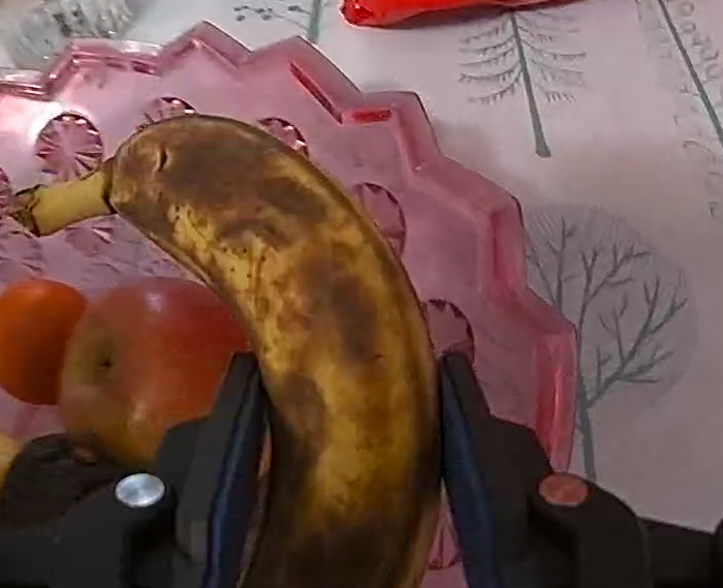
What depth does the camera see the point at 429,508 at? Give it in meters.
0.103 m.
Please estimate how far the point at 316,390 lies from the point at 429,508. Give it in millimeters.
It's about 28 mm.
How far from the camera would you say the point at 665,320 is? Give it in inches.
It's roughly 8.2 in from the lens.
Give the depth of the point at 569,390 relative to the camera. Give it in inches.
5.2 in, roughly.
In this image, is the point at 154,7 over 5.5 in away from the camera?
yes
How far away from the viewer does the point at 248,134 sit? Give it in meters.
Maybe 0.127 m.
